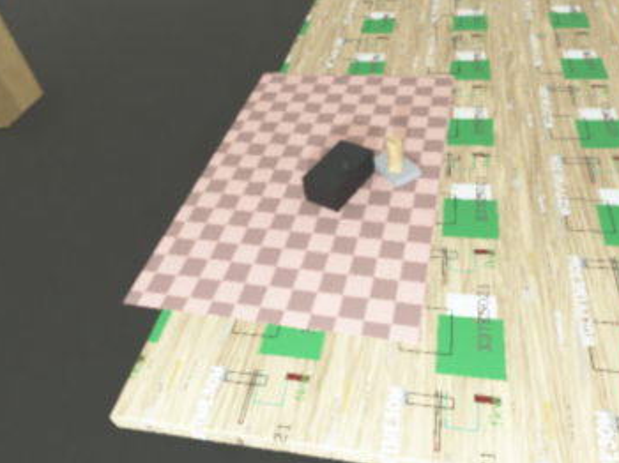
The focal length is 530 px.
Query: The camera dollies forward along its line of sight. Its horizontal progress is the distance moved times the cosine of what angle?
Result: About 45 deg.
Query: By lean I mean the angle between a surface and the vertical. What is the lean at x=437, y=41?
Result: About 90 deg.
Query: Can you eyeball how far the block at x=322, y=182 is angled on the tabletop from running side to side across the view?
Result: About 54 deg.
